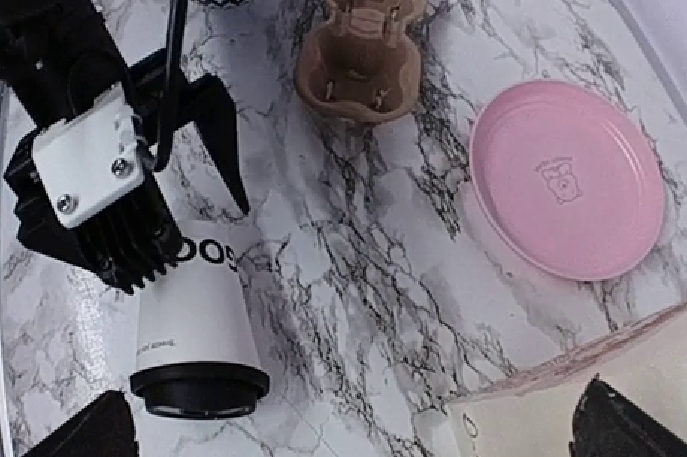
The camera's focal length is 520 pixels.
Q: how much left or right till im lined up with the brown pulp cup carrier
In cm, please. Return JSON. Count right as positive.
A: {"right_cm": 1.0}
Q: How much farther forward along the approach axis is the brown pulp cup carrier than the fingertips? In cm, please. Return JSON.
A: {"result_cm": 40.3}
